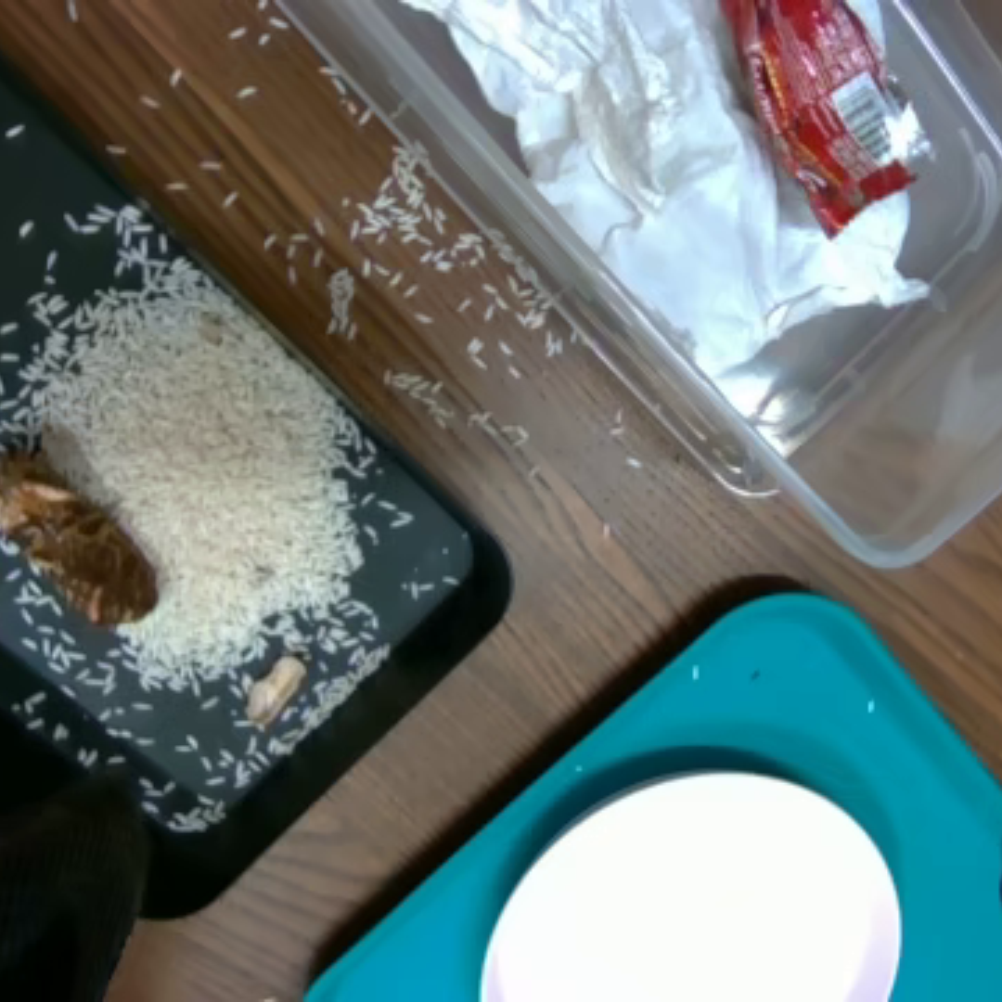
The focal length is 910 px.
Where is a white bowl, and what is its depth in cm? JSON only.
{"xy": [708, 894], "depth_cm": 39.3}
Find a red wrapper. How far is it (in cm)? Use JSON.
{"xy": [833, 109], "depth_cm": 31.4}
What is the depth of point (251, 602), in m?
0.330
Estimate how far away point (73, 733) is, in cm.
32.9
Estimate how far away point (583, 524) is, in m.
0.356
